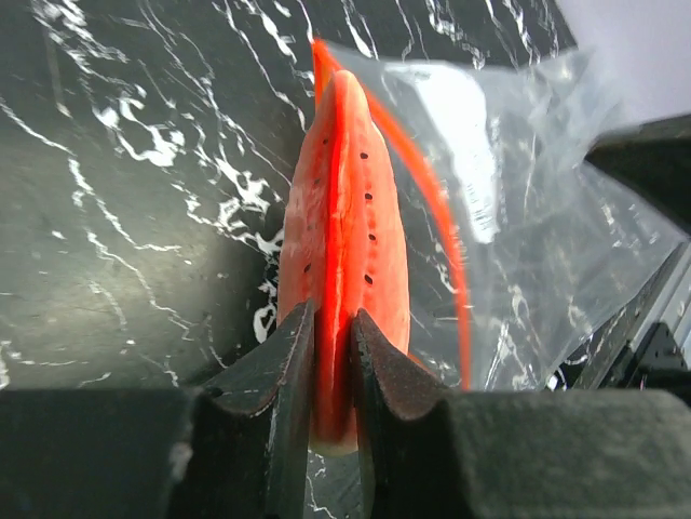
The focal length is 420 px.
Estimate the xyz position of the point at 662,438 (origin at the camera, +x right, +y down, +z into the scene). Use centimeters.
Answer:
(2.4, 1.3, 3.1)

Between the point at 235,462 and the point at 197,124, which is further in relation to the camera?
the point at 197,124

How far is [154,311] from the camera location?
207 mm

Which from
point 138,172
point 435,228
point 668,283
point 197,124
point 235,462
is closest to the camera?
point 235,462

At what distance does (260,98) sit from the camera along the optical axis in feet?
0.863

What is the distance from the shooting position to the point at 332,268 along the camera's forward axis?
0.148m

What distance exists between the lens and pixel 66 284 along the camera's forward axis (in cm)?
19.0

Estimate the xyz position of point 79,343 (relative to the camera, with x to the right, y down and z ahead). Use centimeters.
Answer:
(-11.6, 3.6, 18.7)

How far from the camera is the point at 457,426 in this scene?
32 millimetres

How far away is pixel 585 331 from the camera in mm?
394

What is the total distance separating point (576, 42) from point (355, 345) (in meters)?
0.573

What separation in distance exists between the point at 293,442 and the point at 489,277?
29.4cm

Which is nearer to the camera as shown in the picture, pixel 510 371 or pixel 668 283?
pixel 510 371

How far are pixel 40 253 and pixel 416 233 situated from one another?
225 mm

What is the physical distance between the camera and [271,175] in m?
0.256

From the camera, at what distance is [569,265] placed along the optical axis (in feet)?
1.322

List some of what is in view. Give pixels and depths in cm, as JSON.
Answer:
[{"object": "slice", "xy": [346, 205], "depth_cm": 16.2}]

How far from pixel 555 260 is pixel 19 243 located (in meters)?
0.401
